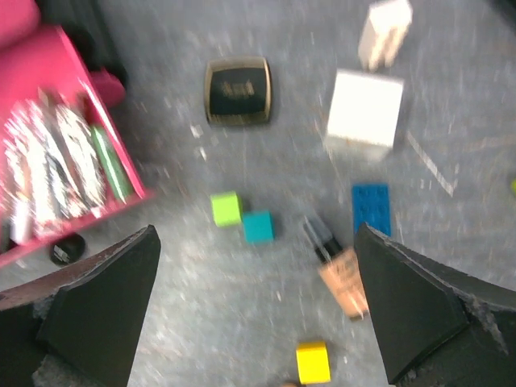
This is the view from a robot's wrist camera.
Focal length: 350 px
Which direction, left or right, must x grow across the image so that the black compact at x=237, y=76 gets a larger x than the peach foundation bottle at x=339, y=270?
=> left
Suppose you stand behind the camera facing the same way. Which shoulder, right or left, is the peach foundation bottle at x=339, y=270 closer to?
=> right
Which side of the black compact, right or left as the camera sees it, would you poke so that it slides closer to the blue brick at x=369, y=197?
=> left
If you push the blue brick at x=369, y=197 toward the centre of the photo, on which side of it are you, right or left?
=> right
